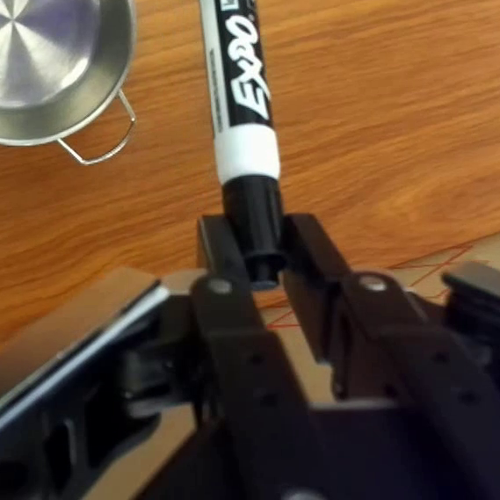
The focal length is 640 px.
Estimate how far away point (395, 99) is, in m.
0.390
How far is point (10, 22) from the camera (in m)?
0.308
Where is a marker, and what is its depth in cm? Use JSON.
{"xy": [246, 147], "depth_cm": 17.6}
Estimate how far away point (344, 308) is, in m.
0.123
